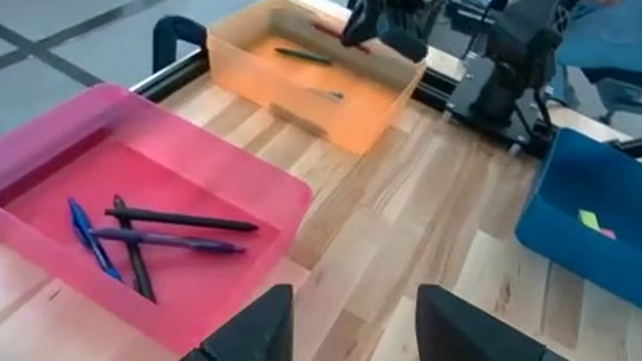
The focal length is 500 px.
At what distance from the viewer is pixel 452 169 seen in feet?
2.176

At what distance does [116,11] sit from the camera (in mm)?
2518

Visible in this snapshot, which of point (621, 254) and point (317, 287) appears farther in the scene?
point (621, 254)

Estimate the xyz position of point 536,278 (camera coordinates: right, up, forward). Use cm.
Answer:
(23.9, -10.9, 55.1)

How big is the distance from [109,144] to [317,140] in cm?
24.6

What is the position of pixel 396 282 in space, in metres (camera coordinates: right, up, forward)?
(0.077, -0.104, 0.504)

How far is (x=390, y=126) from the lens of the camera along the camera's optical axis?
70.3cm

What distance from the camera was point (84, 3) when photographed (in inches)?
98.70

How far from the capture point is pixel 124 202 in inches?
19.28

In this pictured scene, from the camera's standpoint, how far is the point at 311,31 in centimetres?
78.7

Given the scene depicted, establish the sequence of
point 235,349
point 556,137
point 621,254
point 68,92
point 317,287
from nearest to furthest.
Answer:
1. point 235,349
2. point 317,287
3. point 621,254
4. point 556,137
5. point 68,92

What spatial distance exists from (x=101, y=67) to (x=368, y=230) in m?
1.962

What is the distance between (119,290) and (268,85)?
0.354 metres

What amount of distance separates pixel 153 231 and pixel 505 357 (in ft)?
1.483

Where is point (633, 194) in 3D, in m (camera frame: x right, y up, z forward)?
(0.411, -0.019, 0.658)

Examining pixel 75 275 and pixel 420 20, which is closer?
pixel 75 275

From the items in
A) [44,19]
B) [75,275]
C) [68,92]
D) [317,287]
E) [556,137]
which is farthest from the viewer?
[44,19]

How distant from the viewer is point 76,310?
1.330 feet

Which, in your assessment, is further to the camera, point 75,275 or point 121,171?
point 121,171

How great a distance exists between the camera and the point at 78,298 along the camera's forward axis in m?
0.414

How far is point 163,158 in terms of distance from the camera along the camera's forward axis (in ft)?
1.795

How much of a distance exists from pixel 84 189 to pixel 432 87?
518mm

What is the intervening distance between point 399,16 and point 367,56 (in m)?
0.254
